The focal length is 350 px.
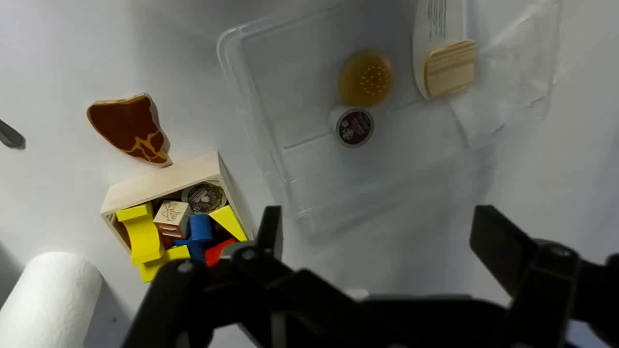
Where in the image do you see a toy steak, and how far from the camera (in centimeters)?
(128, 123), 38.7 centimeters

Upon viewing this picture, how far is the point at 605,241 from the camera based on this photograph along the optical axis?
0.790 m

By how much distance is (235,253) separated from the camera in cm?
11.5

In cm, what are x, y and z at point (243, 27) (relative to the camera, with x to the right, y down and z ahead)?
(-7.3, -16.1, 38.2)

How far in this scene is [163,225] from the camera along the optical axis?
1.284ft

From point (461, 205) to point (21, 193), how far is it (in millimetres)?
622

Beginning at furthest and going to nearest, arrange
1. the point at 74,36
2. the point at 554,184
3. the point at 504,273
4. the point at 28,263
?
1. the point at 554,184
2. the point at 28,263
3. the point at 74,36
4. the point at 504,273

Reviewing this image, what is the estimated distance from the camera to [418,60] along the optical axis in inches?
17.83

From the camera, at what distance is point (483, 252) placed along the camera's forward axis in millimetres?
151

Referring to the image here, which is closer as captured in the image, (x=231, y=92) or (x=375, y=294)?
(x=231, y=92)

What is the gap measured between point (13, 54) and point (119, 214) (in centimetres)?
17.9

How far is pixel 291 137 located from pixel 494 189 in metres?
0.381

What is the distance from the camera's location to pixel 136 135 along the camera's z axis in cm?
39.5

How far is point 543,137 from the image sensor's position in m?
0.580

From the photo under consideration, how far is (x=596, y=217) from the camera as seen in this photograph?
734 millimetres

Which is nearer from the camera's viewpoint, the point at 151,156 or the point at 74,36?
the point at 74,36

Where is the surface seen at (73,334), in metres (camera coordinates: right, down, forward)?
(-0.261, 0.173, 0.389)

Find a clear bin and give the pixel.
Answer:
(251, 96)

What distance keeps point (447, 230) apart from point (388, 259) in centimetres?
11.9
